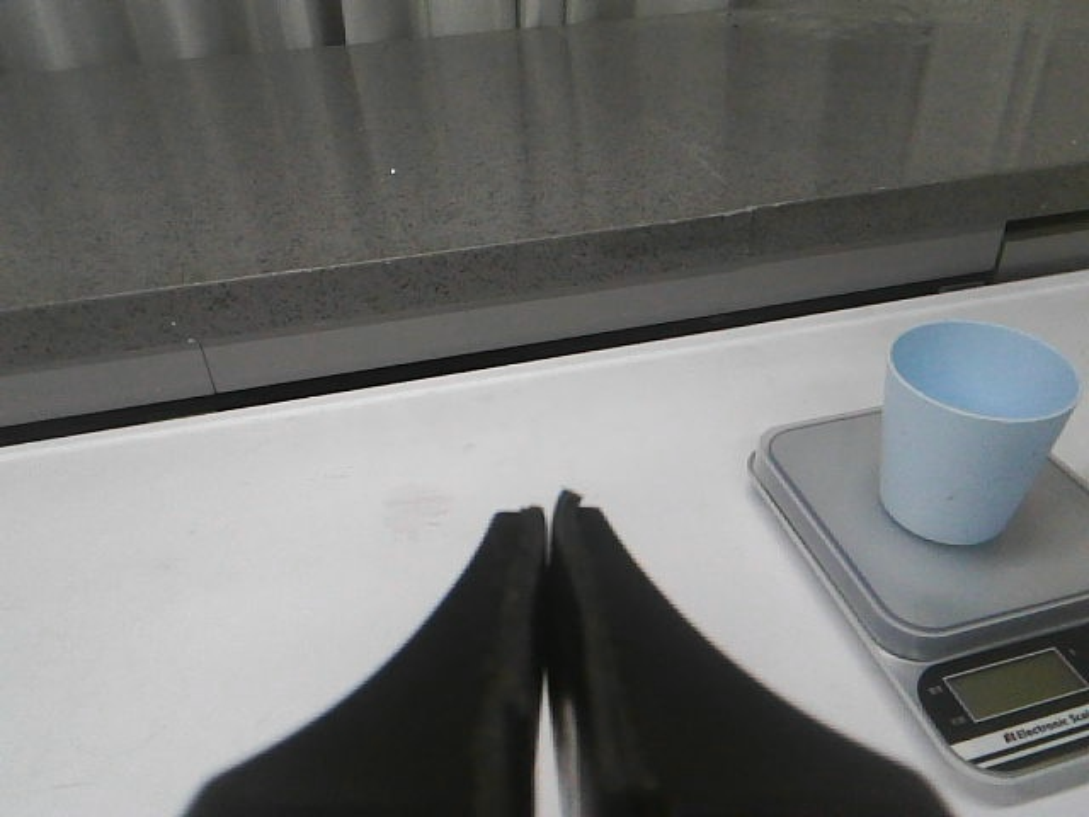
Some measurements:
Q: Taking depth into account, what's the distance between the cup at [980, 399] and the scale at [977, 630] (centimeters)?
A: About 10.6cm.
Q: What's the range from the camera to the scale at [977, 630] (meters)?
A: About 0.349m.
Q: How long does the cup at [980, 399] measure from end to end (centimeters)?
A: About 10.0cm.
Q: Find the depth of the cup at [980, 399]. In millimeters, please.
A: About 392mm.
